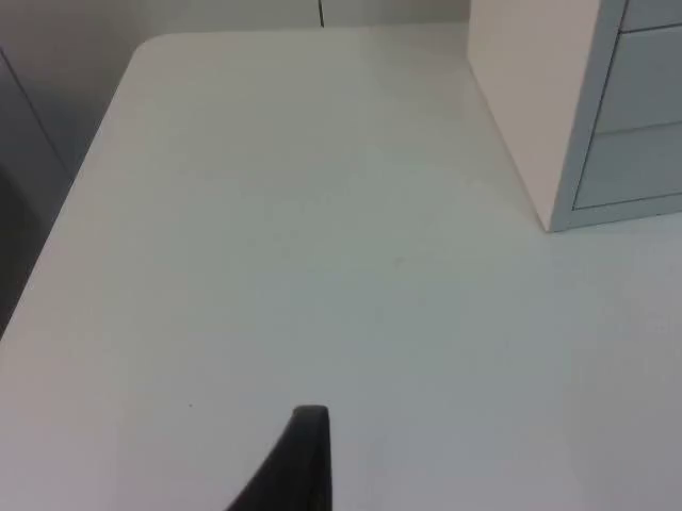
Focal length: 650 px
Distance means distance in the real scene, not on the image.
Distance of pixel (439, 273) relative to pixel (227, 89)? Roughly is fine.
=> 33 cm
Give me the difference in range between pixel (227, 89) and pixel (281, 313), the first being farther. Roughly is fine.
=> 20 cm
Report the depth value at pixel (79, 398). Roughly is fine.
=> 45 cm
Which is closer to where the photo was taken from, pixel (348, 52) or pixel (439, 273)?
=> pixel (439, 273)
